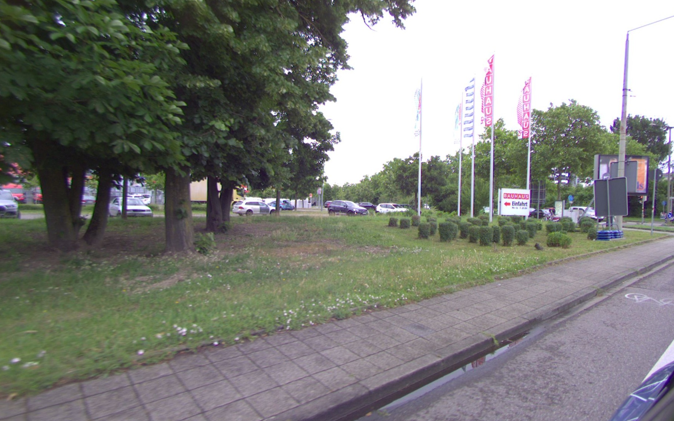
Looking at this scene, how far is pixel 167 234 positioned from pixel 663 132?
7723cm

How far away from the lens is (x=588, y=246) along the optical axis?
12285 mm

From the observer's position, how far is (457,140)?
3583 centimetres

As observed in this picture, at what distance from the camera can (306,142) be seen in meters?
24.8

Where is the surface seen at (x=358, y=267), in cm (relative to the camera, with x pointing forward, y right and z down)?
(777, 44, 113)

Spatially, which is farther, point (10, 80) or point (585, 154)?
point (585, 154)

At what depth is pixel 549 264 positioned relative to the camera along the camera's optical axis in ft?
28.2

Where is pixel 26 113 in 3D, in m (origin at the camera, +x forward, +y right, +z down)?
(5.29, -4.34, -1.30)

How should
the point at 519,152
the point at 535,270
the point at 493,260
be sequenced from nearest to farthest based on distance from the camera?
the point at 535,270
the point at 493,260
the point at 519,152

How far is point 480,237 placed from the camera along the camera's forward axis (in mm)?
13670

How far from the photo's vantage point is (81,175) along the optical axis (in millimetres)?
11386

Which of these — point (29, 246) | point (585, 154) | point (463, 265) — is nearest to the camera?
point (463, 265)

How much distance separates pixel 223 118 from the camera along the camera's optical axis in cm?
798

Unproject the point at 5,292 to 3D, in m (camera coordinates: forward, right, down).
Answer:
(5.59, -4.89, 1.17)

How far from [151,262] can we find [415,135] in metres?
27.4

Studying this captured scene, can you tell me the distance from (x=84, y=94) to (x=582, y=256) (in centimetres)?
1155

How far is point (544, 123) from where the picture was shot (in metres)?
43.0

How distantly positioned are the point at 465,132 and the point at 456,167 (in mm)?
39272

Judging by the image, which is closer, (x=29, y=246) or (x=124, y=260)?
(x=124, y=260)

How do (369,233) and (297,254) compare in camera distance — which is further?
(369,233)

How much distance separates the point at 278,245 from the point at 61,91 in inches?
288

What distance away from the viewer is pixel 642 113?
6427 cm

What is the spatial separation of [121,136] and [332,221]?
51.4 feet
